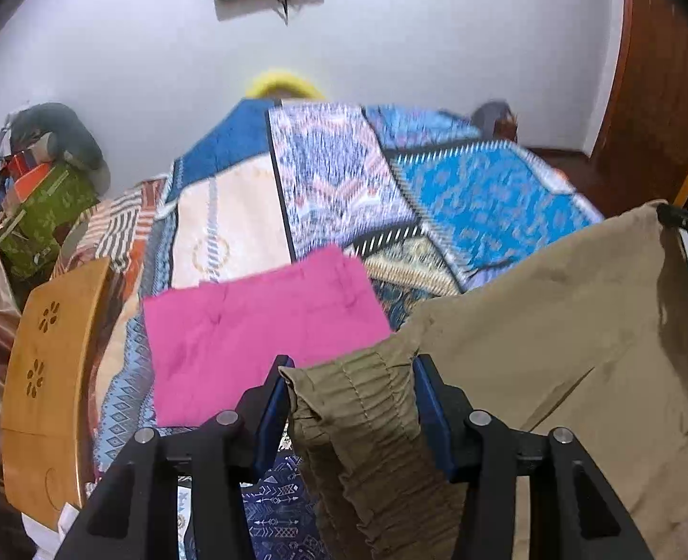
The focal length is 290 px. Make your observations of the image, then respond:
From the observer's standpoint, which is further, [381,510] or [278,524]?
[278,524]

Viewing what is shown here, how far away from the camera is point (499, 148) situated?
40.8 cm

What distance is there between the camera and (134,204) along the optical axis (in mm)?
603

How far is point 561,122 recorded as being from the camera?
4.341ft

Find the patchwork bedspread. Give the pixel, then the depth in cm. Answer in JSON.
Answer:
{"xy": [343, 171], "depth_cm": 39.5}

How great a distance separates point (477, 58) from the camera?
100.5cm

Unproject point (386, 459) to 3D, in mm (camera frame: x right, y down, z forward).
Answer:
(17, 75, 104)

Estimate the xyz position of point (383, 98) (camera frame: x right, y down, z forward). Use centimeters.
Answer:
(17.3, -83.1, 114.3)

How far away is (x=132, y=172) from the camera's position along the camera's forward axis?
1072 mm

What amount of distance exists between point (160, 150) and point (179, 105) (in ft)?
0.765

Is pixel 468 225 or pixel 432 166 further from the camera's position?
pixel 432 166

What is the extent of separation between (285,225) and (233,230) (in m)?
0.073

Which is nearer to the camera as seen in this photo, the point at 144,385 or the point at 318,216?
the point at 144,385

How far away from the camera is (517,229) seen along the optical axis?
0.994 feet

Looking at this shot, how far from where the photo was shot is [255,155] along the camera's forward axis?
0.408 meters

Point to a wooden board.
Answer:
(43, 386)

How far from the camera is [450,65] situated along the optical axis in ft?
3.392

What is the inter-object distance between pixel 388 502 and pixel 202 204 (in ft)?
1.402

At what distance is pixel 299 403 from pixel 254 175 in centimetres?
37.5
